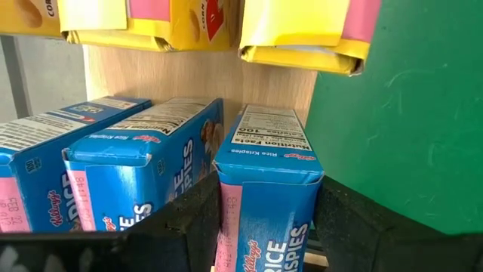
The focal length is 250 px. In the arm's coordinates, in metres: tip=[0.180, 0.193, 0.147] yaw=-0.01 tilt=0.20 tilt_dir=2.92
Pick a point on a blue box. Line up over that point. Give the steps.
Blue box: pixel (265, 174)
Spot straight below the gripper: (266, 180)
Gap right in the image ≈ 0.001 m
Gap up in the image ≈ 0.012 m
Image right, in the arm's axes = (cos(yaw), sin(yaw)) = (cos(-0.01), sin(-0.01)) = (1.000, -0.010)
Image up, in the arm's axes = (-sin(yaw), cos(yaw)) = (0.010, 1.000)
Move = gap right × image right + gap up × image up = 0.001 × (1.000, -0.010) + 0.012 × (0.010, 1.000) = (0.001, 0.012) m
Target = tip + move = (0.180, 0.193) + (0.001, 0.012) = (0.181, 0.205) m
Distance to move = √(0.001² + 0.012²) = 0.012 m
Lined up already (within 0.02 m)? 0.012 < 0.02, so yes
